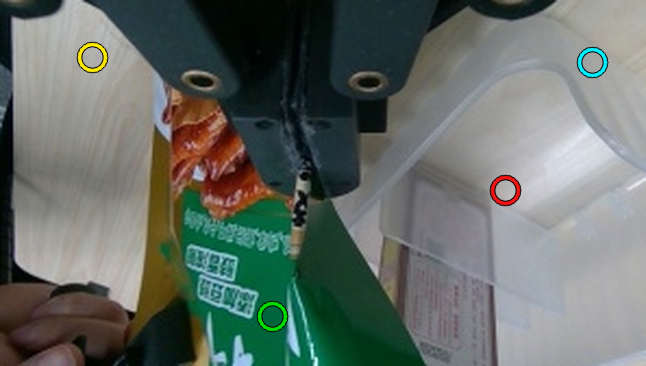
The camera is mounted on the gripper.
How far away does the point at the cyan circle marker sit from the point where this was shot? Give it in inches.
7.0in
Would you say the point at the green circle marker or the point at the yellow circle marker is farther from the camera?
The point at the yellow circle marker
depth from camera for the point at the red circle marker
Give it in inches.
11.1in
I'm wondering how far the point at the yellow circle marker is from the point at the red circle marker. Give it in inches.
10.0in
